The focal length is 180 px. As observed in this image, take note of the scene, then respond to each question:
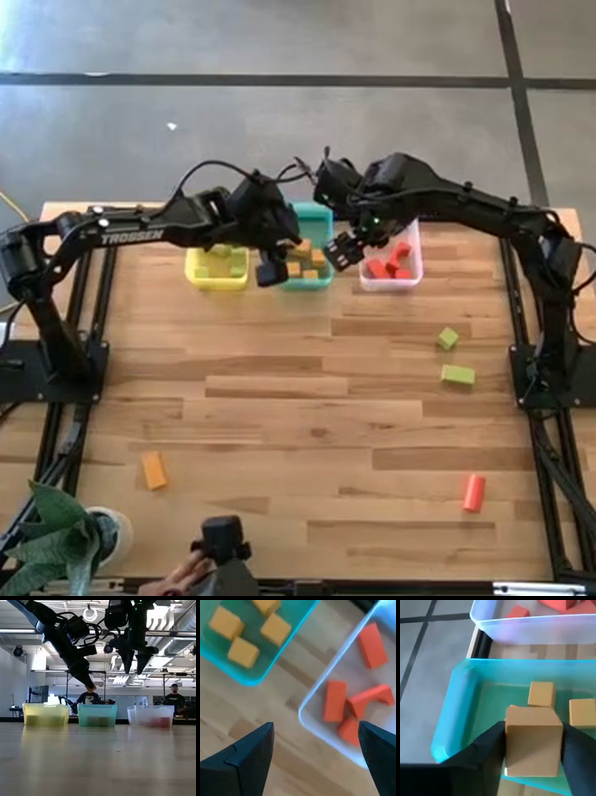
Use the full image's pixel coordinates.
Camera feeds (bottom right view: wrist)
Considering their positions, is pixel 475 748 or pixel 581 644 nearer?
pixel 475 748

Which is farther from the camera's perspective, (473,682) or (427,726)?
(427,726)

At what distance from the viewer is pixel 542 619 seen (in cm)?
20.7

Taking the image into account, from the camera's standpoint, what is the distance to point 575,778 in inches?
3.01

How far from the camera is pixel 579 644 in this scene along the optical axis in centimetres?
24.3

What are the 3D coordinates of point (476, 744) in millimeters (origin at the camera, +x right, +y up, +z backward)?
(-9, -19, -74)

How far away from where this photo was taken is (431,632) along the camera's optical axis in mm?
1746

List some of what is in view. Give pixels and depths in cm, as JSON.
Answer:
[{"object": "teal bin", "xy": [460, 709], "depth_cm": 24.1}, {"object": "orange block", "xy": [533, 742], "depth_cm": 9.0}]

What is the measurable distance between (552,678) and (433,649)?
1.623 m

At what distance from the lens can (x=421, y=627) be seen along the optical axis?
6.035 feet

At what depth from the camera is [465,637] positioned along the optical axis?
1.553m

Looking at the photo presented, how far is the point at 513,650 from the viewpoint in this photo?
0.283 m

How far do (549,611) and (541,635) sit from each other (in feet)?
0.225

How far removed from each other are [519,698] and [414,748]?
4.426 ft

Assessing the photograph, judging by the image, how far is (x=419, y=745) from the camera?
4.498ft

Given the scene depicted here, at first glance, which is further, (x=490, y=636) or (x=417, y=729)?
(x=417, y=729)

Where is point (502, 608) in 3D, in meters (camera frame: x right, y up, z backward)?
(0.008, 0.160, -0.316)

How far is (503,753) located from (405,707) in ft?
5.442
